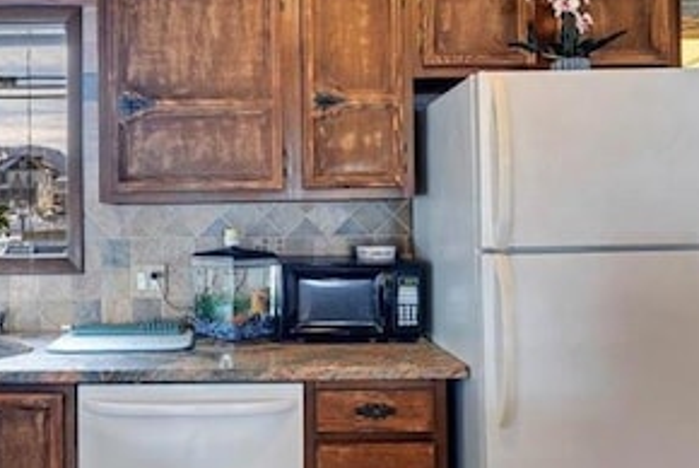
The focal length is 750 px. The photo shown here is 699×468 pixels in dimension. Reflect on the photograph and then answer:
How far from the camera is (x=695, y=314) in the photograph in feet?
6.85

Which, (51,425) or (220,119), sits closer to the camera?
(51,425)

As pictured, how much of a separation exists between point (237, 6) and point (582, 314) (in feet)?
4.81

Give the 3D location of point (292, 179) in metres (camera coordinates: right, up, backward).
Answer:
(-0.20, 0.19, -2.56)

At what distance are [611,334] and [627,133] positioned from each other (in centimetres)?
52

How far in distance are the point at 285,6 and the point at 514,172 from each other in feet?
3.37

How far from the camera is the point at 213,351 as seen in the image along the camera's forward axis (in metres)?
2.41

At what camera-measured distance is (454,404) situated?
235cm

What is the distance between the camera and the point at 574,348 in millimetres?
2049

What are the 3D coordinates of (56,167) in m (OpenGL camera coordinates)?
(-1.15, 0.26, -2.80)

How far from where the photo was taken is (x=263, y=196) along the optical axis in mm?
2564

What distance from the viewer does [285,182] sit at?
8.40 feet

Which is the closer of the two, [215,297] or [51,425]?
[51,425]

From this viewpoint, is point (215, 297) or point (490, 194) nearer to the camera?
point (490, 194)

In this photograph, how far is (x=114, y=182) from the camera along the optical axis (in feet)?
8.15

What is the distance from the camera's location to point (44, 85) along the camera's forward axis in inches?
110

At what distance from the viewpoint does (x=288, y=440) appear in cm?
217

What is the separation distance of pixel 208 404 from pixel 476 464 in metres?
0.76

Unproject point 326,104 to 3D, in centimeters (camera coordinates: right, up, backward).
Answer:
(-9, 44, -257)

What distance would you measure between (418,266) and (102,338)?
1080mm

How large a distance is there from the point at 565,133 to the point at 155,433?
1.39m
